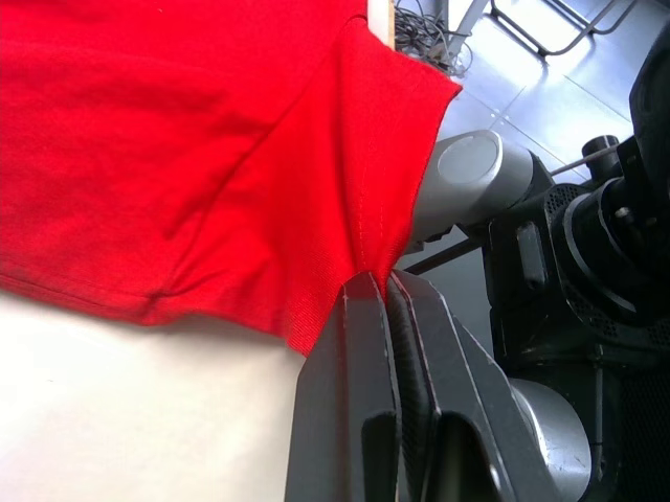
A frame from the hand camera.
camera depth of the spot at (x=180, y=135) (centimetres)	14.7
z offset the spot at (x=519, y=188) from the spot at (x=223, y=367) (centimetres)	23.6
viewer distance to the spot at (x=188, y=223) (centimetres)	13.5
